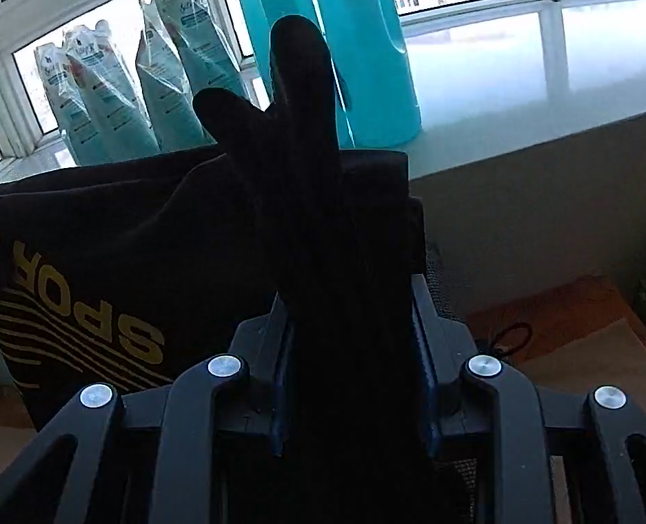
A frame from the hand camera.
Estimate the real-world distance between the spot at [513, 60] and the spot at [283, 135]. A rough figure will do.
roughly 57 centimetres
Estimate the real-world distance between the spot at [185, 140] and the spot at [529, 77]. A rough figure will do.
roughly 43 centimetres
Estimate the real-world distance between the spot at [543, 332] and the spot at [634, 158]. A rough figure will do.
roughly 20 centimetres
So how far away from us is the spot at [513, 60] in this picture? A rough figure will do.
It's about 52 centimetres away.
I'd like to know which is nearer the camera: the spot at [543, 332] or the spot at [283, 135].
The spot at [283, 135].
